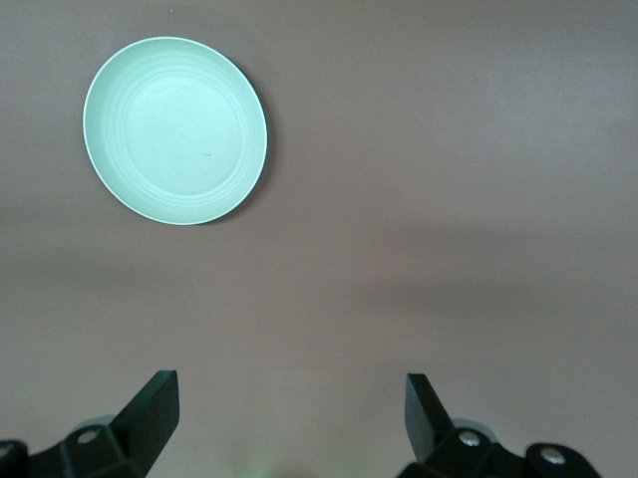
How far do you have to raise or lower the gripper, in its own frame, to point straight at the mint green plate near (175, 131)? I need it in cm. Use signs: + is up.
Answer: 16.0
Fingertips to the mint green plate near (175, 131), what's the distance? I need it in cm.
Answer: 42.6
